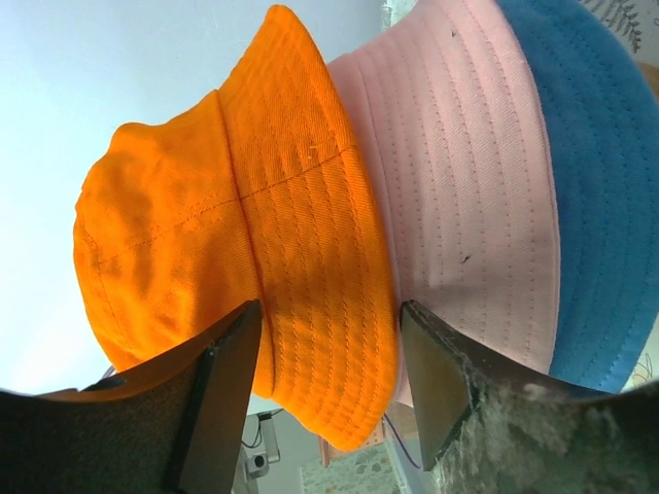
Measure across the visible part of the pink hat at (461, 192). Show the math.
True size ≈ 5.1 cm
Edge pixels: (383, 216), (550, 166)
Apparent size = sqrt((550 - 383)^2 + (216 - 166)^2) = 174 px
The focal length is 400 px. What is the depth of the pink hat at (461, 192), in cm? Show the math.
Distance from the camera = focal length * true size / apparent size = 400 * 5.1 / 174 = 11.7 cm
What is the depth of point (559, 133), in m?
0.13
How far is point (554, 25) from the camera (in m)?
0.13
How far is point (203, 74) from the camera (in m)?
0.66
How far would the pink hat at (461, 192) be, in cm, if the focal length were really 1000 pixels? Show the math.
Distance from the camera = focal length * true size / apparent size = 1000 * 5.1 / 174 = 29.3 cm
